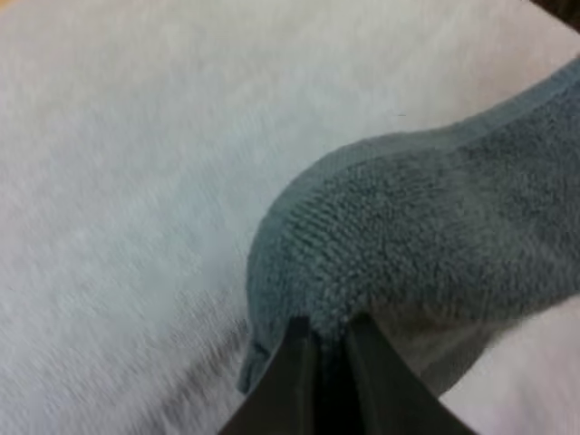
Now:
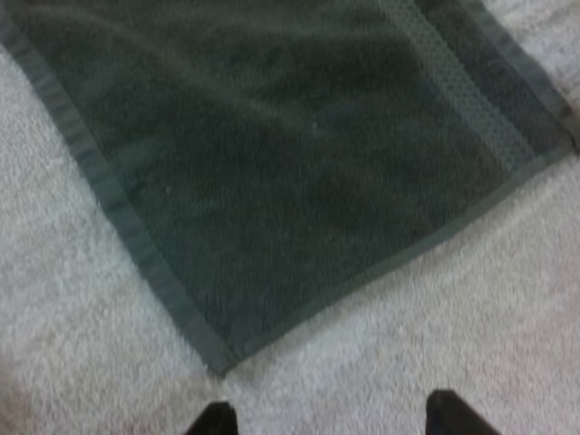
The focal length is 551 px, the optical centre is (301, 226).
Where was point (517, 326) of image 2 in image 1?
out of view
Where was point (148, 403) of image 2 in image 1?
out of view
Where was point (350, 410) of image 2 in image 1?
out of view
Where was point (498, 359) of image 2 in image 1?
out of view
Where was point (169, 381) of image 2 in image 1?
out of view
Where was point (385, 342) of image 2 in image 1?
out of view
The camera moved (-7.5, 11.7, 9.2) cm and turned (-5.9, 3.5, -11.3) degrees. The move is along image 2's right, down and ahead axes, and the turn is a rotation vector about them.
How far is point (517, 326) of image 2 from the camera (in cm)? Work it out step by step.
Same point in image 1: out of view, so can't triangulate
Estimated depth ≈ 31.2 cm
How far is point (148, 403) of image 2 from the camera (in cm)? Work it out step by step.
Same point in image 1: out of view, so can't triangulate
Estimated depth ≈ 27.2 cm
